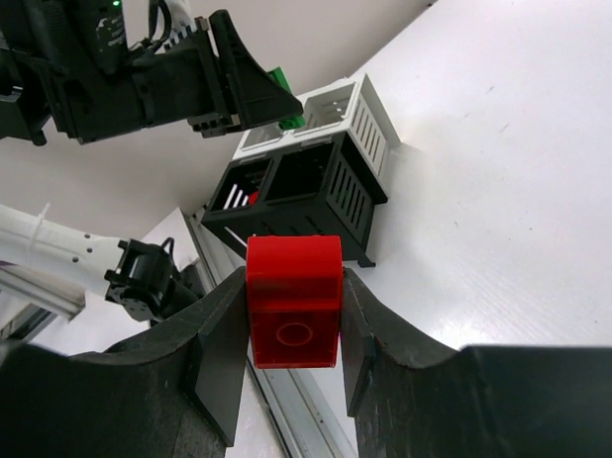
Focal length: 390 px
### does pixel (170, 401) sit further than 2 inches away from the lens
Yes

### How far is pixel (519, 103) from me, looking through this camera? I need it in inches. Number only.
19.8

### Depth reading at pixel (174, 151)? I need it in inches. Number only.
29.9

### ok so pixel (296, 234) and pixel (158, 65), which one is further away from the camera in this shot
pixel (296, 234)

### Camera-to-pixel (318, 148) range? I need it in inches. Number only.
18.2

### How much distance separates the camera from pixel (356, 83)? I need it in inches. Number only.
19.3

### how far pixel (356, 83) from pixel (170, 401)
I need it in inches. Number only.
19.1

